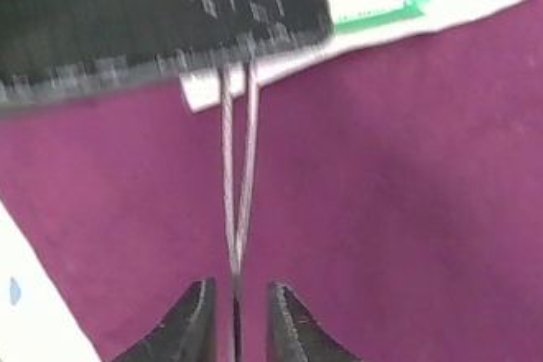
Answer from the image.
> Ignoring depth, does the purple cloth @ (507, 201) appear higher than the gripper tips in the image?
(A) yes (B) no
A
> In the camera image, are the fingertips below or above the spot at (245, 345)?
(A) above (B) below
A
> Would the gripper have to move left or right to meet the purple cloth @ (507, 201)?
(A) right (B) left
A
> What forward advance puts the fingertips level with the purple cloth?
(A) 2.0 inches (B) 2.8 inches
A
